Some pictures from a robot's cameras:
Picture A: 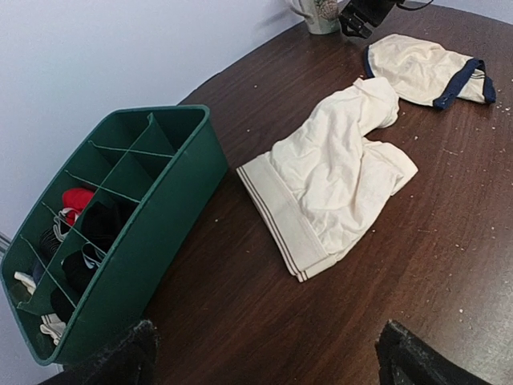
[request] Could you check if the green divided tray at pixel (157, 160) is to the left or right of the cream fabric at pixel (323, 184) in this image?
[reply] left
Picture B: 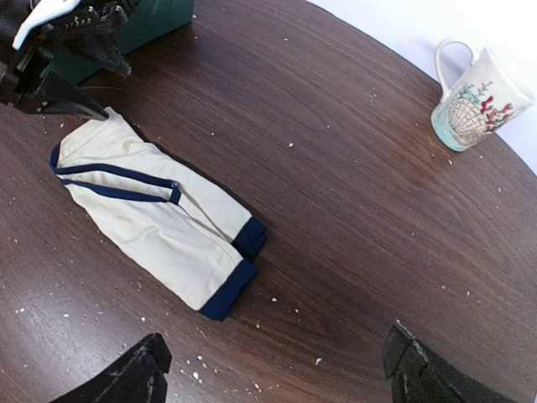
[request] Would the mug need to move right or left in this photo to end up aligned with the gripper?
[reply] left
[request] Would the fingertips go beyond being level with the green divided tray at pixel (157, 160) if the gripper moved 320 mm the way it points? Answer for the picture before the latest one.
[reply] yep
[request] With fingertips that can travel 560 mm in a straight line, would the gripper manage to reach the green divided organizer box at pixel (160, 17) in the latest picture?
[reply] yep
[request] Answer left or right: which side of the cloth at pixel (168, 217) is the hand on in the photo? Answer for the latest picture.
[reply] right
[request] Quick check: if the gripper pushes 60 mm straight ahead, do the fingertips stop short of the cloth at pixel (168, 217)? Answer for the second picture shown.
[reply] yep
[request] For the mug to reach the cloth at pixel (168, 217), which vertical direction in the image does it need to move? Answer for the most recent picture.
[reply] down
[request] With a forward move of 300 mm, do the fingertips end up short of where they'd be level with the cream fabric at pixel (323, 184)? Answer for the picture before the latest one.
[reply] nope
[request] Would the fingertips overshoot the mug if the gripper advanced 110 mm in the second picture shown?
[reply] nope
